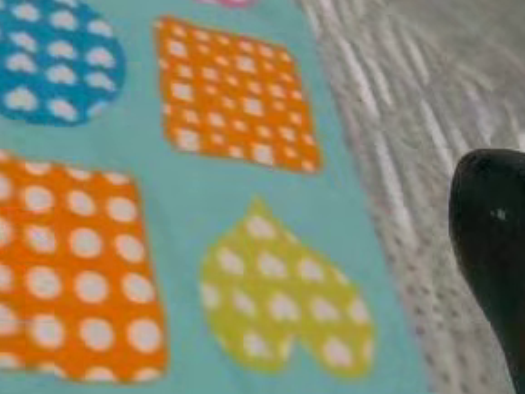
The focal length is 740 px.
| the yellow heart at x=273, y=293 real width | 11.9 cm |
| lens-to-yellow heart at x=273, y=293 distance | 46.8 cm |
